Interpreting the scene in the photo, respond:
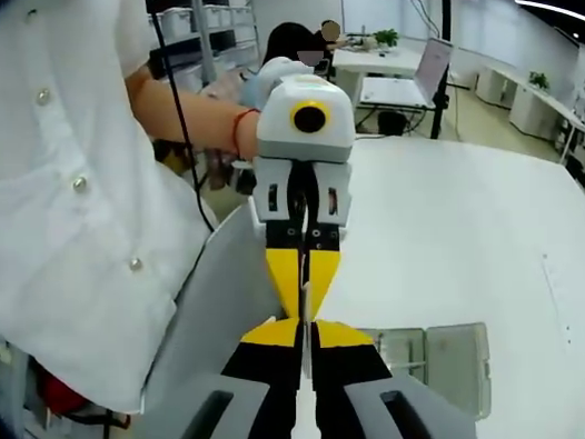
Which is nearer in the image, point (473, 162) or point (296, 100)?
point (296, 100)

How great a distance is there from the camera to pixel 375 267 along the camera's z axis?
1.297ft

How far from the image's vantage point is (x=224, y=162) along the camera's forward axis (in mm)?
1062

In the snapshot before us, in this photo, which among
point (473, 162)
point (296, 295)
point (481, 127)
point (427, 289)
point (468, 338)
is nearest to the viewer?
point (296, 295)

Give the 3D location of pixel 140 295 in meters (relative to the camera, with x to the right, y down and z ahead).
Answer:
(-0.138, 0.069, 0.173)

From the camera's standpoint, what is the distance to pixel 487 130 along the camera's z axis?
210.9 cm

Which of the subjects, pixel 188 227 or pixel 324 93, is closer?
pixel 324 93

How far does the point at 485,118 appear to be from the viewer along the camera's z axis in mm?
2356

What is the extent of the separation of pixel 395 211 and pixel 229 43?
3072mm

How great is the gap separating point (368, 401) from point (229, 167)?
1.128m

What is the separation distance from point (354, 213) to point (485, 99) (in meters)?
4.626

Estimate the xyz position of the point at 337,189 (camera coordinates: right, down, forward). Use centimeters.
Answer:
(3.4, -2.3, 17.6)

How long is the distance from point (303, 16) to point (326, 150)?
4.707 metres

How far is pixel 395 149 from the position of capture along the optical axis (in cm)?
64.2

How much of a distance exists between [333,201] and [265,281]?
0.228 m

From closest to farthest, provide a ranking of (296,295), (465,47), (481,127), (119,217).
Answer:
1. (296,295)
2. (119,217)
3. (481,127)
4. (465,47)

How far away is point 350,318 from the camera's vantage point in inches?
13.38

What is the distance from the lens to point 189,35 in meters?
1.307

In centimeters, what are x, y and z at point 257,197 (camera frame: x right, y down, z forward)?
(-2.5, -1.6, 16.9)

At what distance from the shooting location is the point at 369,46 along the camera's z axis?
227.4 centimetres

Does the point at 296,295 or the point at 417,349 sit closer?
the point at 296,295

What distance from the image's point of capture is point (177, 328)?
232 millimetres

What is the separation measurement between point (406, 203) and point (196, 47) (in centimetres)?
227.6
